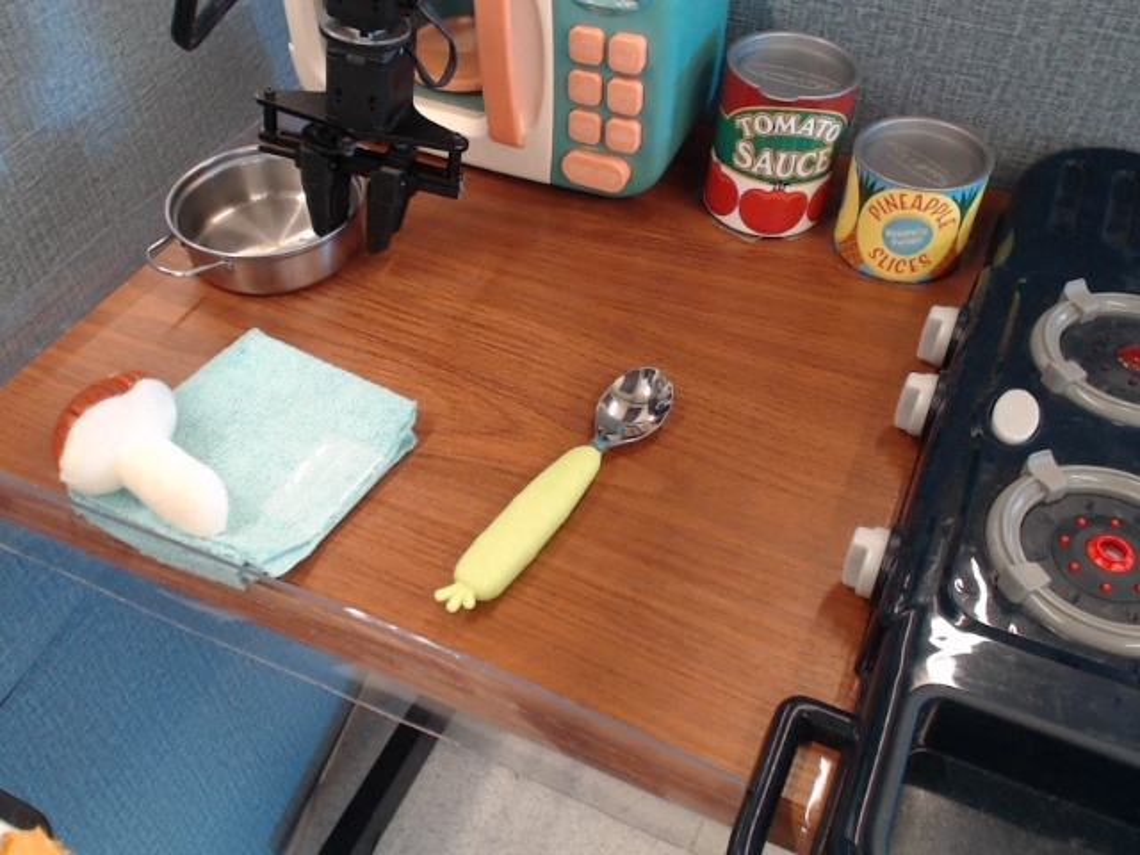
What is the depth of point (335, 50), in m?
0.480
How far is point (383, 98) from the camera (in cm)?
49.2
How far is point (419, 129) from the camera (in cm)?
51.2
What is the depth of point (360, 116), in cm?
49.9
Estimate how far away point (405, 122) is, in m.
0.515
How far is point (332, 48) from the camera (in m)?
0.480
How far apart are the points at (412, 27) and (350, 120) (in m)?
0.053
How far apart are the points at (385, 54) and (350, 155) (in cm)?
6.3
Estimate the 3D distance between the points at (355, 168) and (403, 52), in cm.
6.0
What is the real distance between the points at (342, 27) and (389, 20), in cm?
2.1
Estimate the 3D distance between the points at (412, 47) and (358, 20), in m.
0.046
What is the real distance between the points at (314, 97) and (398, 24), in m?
0.063
